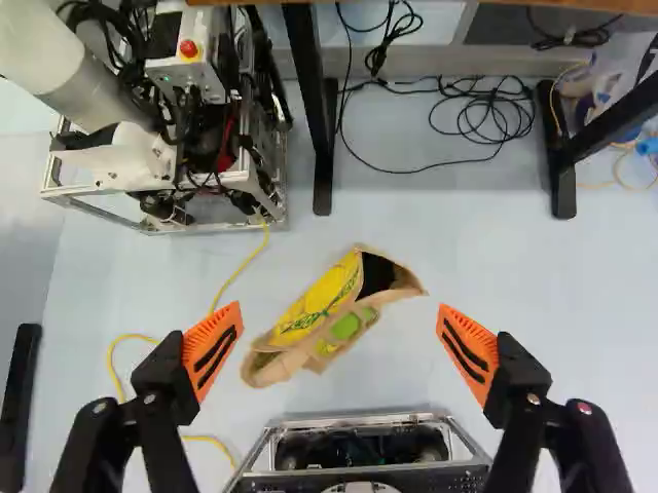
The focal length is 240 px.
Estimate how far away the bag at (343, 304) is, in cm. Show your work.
Physical size ≈ 44.5 cm
Endpoints: (243, 380), (398, 264)
Size in the image = √((398 − 243)² + (380 − 264)²) = 194 px
Distance from the camera = focal length × physical size / size in the image = 240 × 44.5 / 194 = 55.1 cm
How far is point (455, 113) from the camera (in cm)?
99.7
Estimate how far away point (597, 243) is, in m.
0.870
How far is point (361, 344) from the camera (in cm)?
84.1
